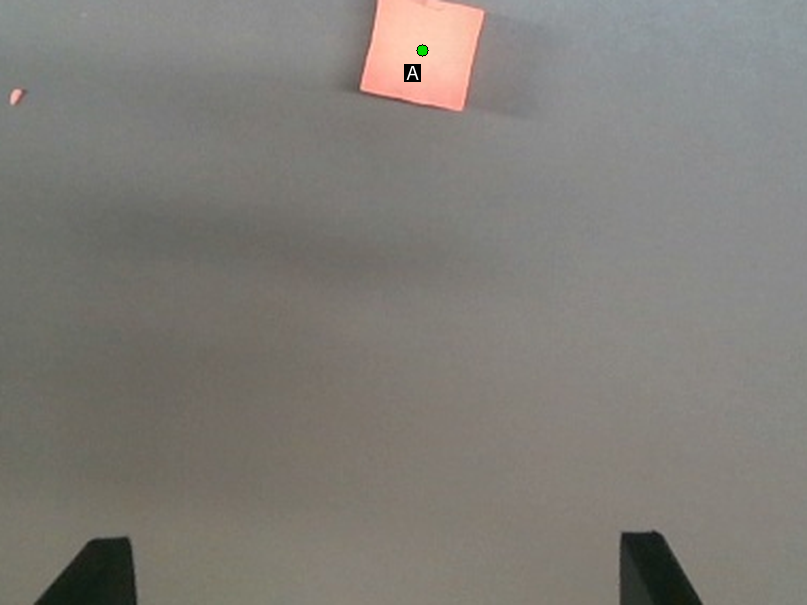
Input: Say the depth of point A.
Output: 48.7 cm.
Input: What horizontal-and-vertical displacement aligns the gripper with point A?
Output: 0.8 cm to the right and 13.7 cm up.
